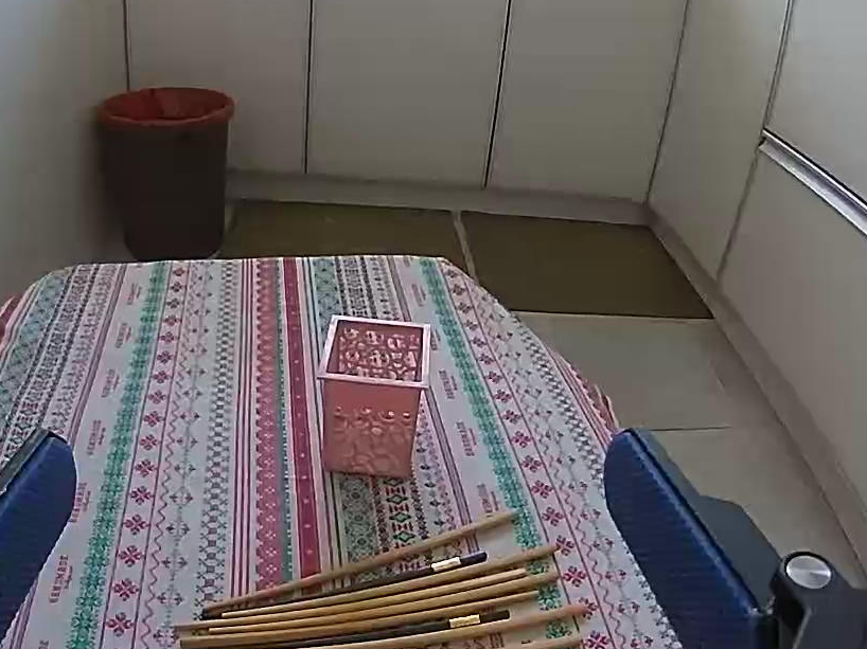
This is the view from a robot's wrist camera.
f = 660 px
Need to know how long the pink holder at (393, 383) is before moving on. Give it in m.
0.12 metres
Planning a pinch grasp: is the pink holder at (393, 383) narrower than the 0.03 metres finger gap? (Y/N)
N
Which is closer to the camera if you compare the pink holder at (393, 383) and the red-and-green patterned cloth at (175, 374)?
the pink holder
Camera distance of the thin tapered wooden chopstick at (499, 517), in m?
0.45 metres
